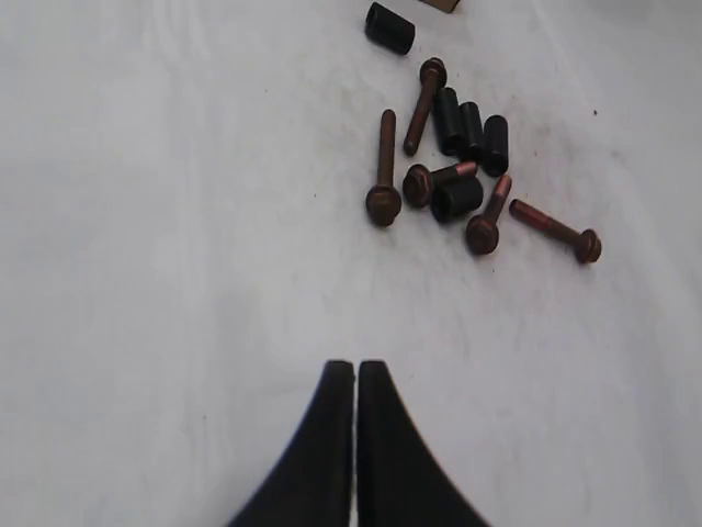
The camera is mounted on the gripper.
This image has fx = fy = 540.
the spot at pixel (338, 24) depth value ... 281 mm.
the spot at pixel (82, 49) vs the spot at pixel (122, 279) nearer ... The spot at pixel (122, 279).
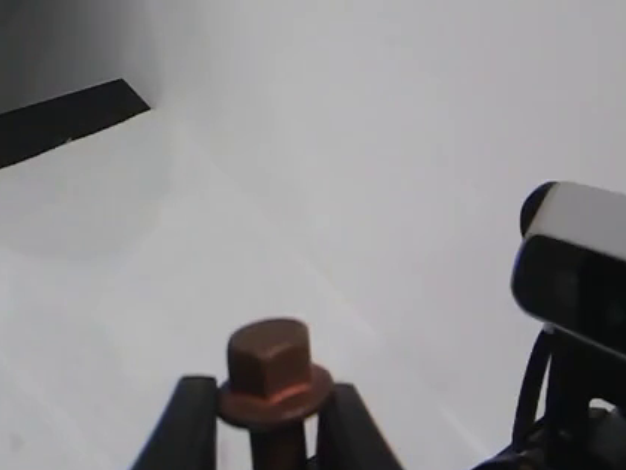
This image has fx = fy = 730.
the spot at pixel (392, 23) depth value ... 522 mm.
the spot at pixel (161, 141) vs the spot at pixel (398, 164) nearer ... The spot at pixel (398, 164).
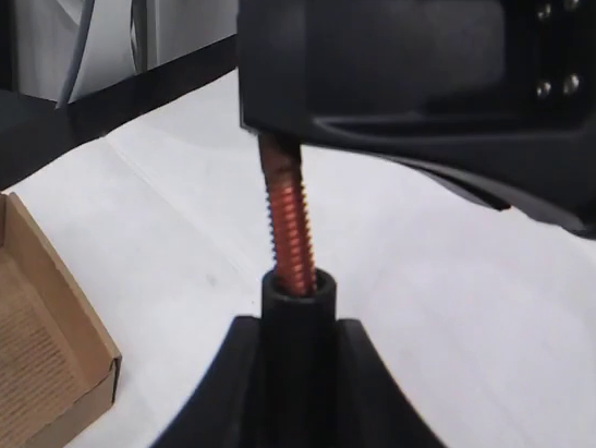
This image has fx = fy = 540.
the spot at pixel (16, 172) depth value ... 392 mm.
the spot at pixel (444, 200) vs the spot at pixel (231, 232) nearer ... The spot at pixel (231, 232).
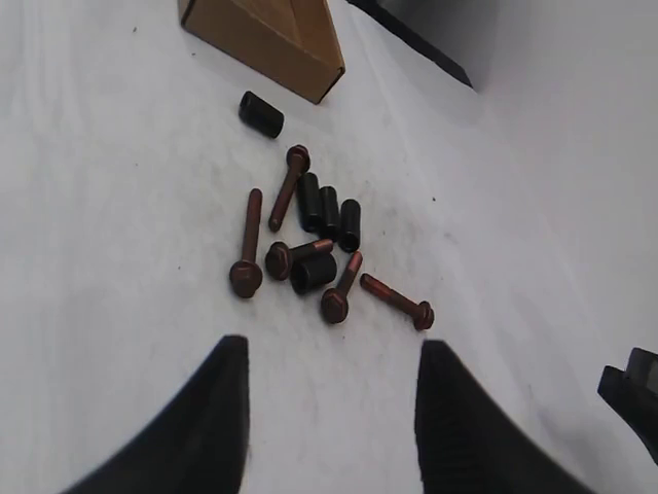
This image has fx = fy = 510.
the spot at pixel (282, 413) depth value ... 228 mm.
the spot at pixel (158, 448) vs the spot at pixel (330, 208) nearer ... The spot at pixel (158, 448).
